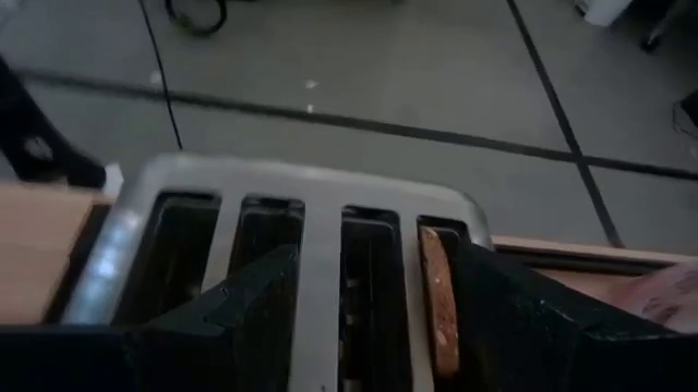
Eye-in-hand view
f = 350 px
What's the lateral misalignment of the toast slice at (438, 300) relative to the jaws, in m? 0.036 m right
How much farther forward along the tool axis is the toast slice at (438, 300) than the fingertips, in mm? 61 mm
